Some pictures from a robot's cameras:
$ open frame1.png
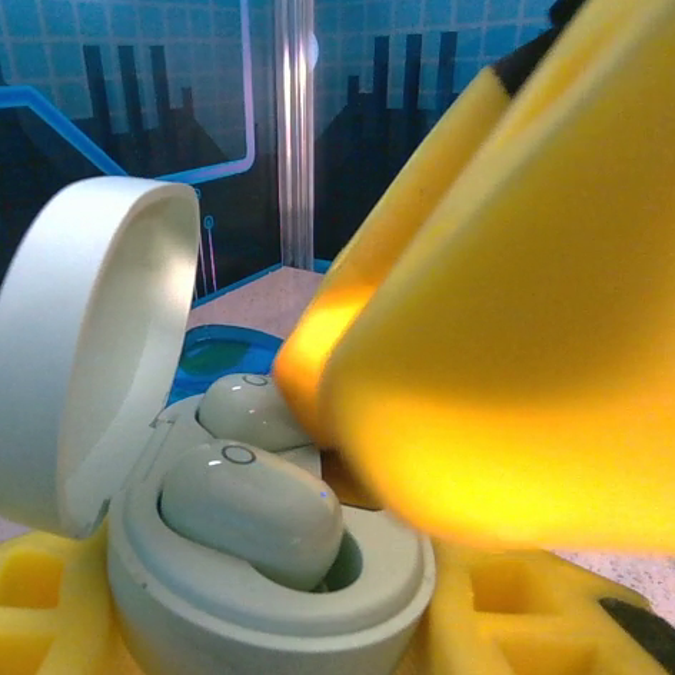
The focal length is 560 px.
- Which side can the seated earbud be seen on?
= left
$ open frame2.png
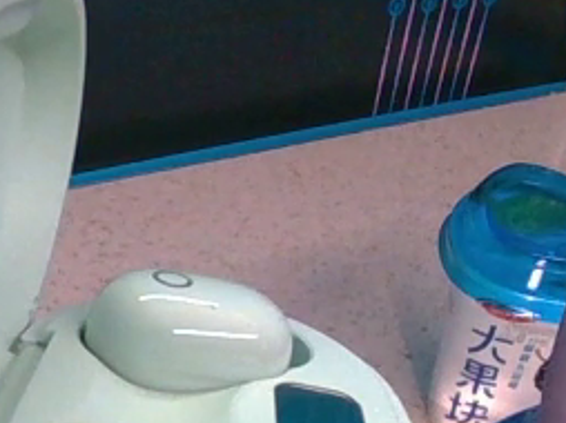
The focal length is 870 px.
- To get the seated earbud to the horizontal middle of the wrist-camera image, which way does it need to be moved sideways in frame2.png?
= right
